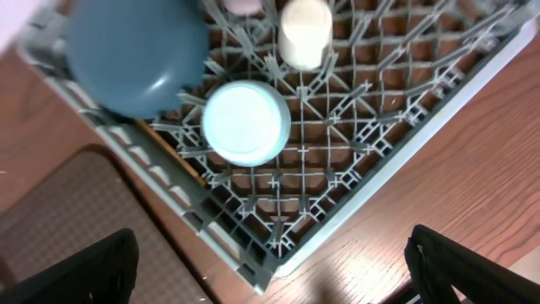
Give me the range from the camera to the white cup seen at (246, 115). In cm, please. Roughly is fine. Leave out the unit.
33
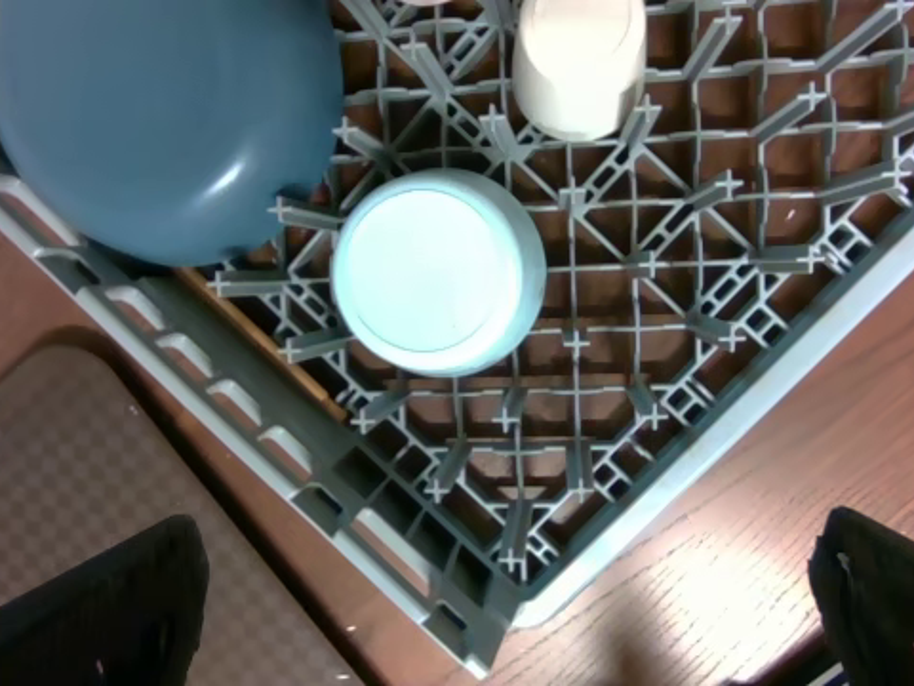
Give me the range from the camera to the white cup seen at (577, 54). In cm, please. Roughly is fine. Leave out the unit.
28
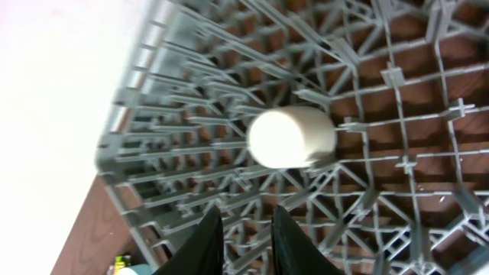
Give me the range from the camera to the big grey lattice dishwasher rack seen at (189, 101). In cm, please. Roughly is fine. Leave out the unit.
43
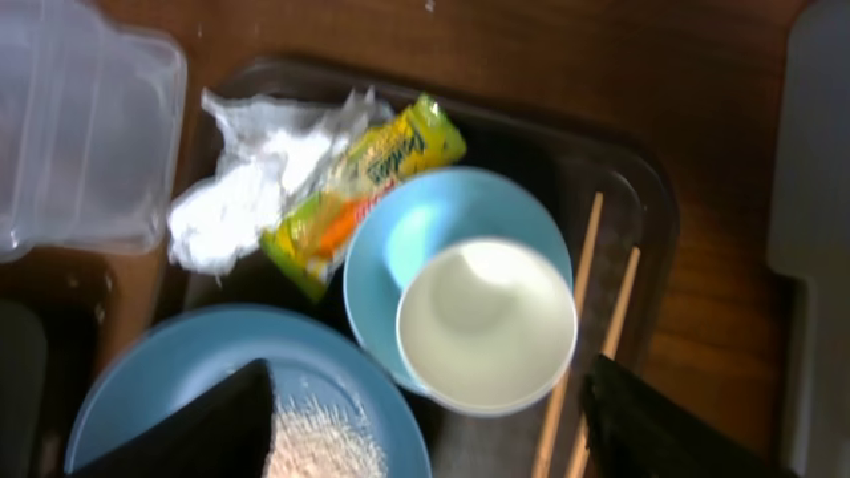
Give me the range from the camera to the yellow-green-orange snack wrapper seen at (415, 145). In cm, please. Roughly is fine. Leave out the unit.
26
